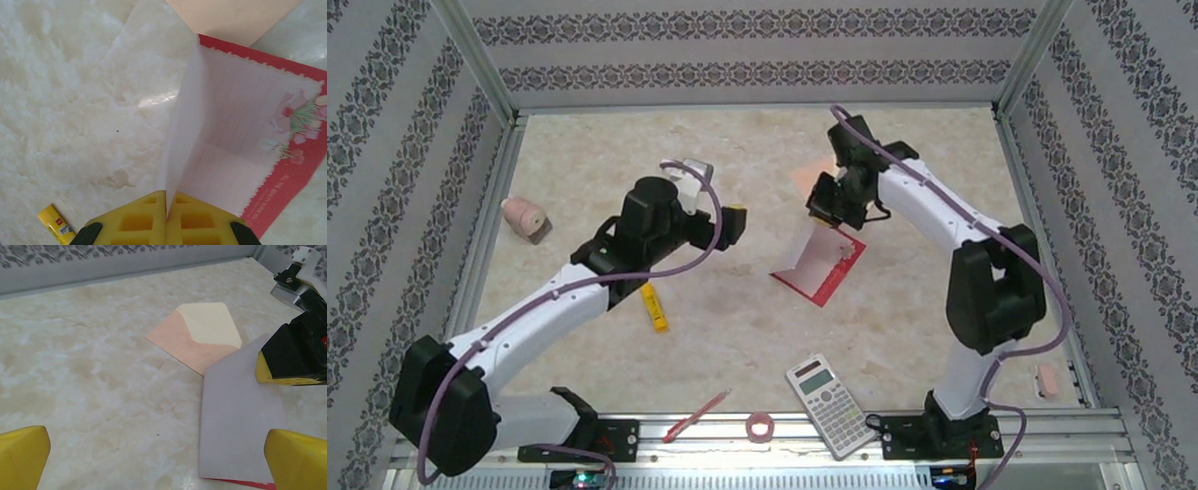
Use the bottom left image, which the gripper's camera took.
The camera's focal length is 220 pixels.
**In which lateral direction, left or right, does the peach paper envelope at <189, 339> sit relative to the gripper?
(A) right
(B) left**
A

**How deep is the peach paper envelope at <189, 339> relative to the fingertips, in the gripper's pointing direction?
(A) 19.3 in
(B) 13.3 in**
B

